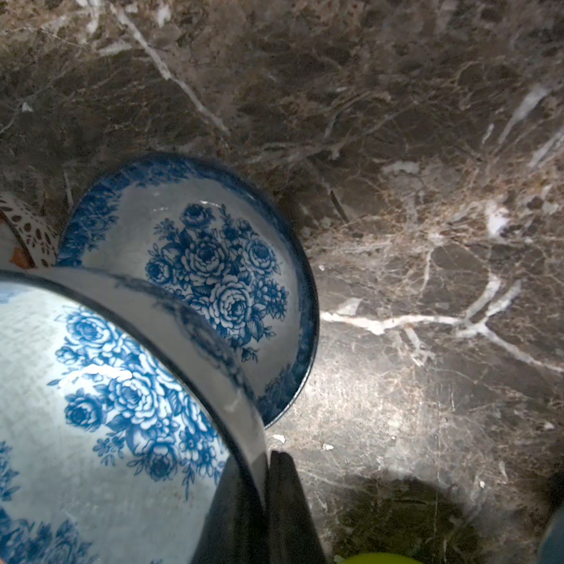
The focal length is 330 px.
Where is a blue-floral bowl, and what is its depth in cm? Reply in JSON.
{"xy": [172, 224], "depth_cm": 17.1}
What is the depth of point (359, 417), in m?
0.19
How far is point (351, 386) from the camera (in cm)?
18.6
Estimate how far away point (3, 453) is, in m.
0.12
